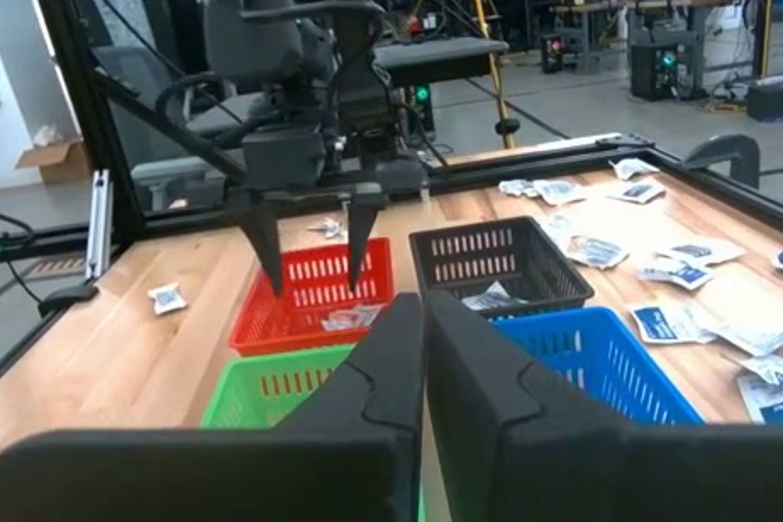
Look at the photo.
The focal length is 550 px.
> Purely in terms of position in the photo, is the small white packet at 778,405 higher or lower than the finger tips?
lower
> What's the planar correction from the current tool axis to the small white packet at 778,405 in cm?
right by 21.9 centimetres and down by 15.4 centimetres
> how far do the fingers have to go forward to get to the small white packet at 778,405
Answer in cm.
15.9 centimetres
